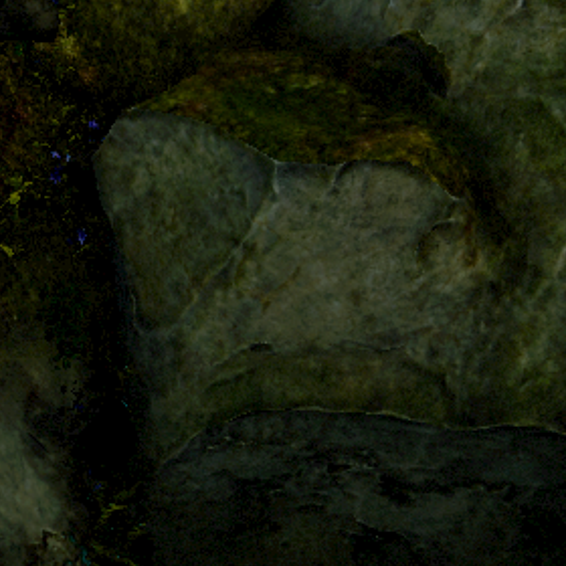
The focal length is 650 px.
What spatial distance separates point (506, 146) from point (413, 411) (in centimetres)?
241

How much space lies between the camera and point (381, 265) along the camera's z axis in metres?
5.67

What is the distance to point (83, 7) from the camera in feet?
21.1

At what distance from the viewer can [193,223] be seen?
19.2ft

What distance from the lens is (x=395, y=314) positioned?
19.2 feet

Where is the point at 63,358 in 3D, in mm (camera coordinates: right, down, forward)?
(-2170, 746, 6066)

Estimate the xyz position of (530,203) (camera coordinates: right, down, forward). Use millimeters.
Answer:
(1927, -640, 5709)

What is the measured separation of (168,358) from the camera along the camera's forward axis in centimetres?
626

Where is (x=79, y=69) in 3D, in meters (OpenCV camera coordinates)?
(-2.10, -2.19, 6.40)

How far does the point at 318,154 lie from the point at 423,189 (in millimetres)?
872

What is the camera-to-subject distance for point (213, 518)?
7.48 metres

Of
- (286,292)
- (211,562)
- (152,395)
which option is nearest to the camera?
(286,292)

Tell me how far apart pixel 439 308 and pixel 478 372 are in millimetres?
722

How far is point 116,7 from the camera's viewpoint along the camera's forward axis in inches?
262

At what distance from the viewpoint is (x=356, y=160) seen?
528cm

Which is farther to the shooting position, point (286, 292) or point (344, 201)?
point (286, 292)

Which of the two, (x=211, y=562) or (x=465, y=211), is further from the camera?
(x=211, y=562)

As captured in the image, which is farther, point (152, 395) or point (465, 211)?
point (152, 395)

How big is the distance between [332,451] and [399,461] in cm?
66

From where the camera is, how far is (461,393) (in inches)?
243

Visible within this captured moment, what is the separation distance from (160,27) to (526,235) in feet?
13.9

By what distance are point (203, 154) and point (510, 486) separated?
175 inches

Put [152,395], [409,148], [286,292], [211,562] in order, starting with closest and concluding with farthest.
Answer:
[409,148], [286,292], [152,395], [211,562]
